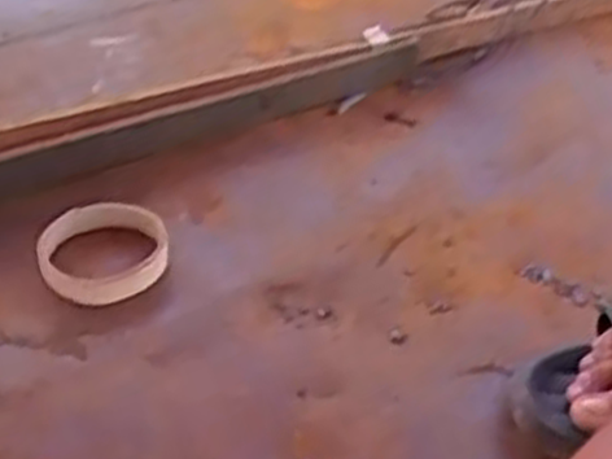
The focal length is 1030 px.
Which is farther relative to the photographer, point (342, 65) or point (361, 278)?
point (342, 65)

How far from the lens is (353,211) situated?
78.7cm

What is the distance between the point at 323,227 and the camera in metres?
0.767

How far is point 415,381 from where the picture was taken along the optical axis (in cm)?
64.9

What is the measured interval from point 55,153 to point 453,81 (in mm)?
363

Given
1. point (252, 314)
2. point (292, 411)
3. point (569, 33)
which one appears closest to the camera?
point (292, 411)

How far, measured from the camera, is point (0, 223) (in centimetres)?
72.6

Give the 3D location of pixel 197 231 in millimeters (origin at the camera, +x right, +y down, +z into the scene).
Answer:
(-78, 2, 748)

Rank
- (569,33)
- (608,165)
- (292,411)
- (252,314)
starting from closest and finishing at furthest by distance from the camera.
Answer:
(292,411) → (252,314) → (608,165) → (569,33)

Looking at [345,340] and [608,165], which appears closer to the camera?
[345,340]

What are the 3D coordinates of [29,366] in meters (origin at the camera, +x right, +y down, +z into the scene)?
(-0.173, 0.085, 0.630)

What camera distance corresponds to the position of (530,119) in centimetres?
89.6

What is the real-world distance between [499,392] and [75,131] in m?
0.362

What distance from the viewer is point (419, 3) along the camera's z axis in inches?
45.57

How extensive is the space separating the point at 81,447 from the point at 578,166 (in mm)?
468

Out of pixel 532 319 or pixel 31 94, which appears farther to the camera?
pixel 31 94

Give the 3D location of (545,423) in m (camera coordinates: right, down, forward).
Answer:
(0.140, 0.114, 0.608)

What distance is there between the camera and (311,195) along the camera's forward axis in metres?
0.796

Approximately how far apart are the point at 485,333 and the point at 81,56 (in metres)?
0.475

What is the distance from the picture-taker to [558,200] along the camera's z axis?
32.15 inches

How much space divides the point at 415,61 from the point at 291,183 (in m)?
0.206

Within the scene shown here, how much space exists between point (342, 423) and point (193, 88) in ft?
1.094

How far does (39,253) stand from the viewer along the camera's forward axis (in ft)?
2.297
